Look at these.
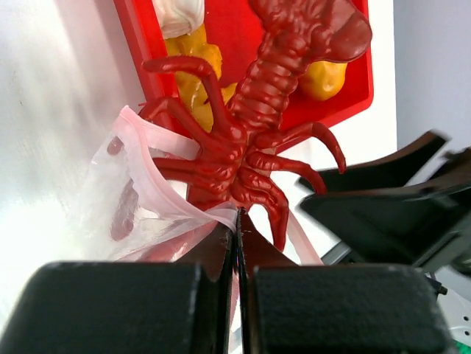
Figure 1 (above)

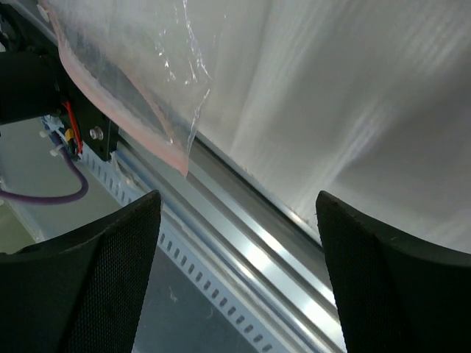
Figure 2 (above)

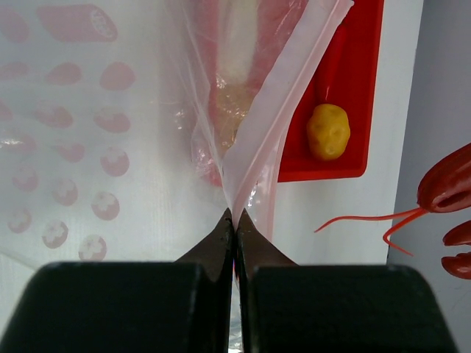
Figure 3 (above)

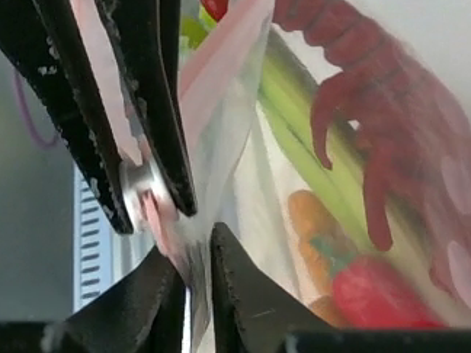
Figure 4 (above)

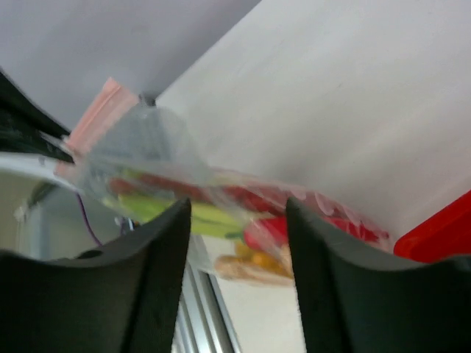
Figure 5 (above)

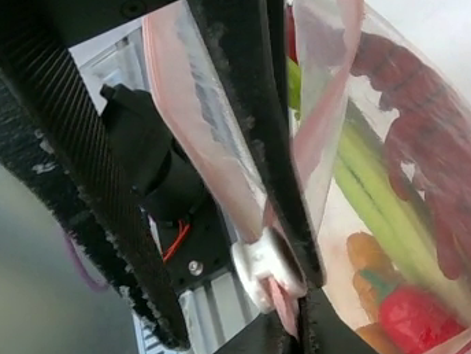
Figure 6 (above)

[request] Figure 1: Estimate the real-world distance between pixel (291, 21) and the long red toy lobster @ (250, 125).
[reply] The estimated distance from the long red toy lobster @ (250, 125) to pixel (291, 21) is 5.9 cm.
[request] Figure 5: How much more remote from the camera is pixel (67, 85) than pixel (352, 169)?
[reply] The depth of pixel (67, 85) exceeds that of pixel (352, 169) by 26.2 cm.
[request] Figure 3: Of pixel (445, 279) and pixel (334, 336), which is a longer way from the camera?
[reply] Between pixel (334, 336) and pixel (445, 279), the one that lies farther from the camera is pixel (445, 279).
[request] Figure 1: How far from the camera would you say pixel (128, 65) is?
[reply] The camera sees pixel (128, 65) at a depth of 25.4 cm.
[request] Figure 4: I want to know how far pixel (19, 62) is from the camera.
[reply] The camera is separated from pixel (19, 62) by 10.8 cm.
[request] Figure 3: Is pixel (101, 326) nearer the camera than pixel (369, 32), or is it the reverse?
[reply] Between pixel (101, 326) and pixel (369, 32), the lens is nearest to pixel (101, 326).
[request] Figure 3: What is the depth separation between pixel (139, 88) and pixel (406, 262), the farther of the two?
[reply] Relative to pixel (139, 88), pixel (406, 262) is further back by 39.6 cm.
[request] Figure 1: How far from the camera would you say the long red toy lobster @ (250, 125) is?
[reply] The camera depth at the long red toy lobster @ (250, 125) is 17.2 cm.
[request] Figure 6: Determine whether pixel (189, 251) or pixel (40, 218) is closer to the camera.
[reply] Looking at pixel (189, 251) and pixel (40, 218), what sits nearer the lens is pixel (189, 251).
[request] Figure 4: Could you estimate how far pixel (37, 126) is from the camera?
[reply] The range from the camera to pixel (37, 126) is 57.5 cm.
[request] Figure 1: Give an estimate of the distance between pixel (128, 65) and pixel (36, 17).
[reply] A straight line from pixel (128, 65) to pixel (36, 17) would be 7.0 cm long.
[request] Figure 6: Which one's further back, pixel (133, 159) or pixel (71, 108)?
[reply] Between pixel (133, 159) and pixel (71, 108), the object deeper in the scene is pixel (133, 159).
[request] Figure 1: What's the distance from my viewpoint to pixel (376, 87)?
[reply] Pixel (376, 87) sits 53.7 cm from the camera.
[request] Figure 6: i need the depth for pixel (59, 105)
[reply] Pixel (59, 105) appears at a camera distance of 11.8 cm.
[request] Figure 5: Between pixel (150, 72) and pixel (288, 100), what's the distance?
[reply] Pixel (150, 72) and pixel (288, 100) are 38.6 cm apart.
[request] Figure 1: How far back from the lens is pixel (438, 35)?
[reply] From where the picture was taken, pixel (438, 35) is about 55.0 cm away.
